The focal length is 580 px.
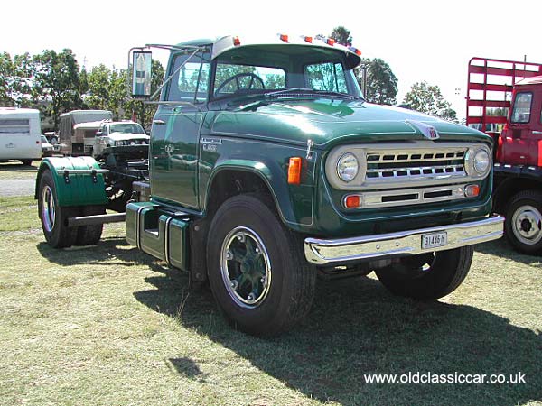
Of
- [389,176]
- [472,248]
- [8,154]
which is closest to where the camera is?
[389,176]

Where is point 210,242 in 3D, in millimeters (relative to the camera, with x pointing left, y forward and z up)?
(502, 4766, -323)

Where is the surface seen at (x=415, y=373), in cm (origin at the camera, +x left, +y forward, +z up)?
(-97, 388, -114)

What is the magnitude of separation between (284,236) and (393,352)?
1.19m

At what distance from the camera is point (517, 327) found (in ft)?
15.7

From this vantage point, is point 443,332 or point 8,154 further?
point 8,154

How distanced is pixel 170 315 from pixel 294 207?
1.73 meters

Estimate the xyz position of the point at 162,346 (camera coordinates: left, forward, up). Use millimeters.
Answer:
(808, 4297, -1063)

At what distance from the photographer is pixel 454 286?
5.21 metres

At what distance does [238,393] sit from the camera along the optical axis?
11.7 feet

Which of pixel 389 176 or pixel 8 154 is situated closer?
pixel 389 176

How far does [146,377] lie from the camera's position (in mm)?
3768

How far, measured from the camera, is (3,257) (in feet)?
23.4

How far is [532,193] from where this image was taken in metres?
7.80

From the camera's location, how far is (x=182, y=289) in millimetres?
5812

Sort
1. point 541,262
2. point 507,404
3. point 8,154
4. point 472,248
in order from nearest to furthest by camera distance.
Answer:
point 507,404 < point 472,248 < point 541,262 < point 8,154

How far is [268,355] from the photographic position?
4.13 m

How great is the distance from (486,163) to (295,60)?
6.77 ft

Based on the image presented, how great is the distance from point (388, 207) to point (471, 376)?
1.26m

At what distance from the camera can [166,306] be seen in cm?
523

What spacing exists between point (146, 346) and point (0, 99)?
5320 cm

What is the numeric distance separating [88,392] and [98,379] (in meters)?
0.17

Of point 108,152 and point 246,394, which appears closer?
point 246,394
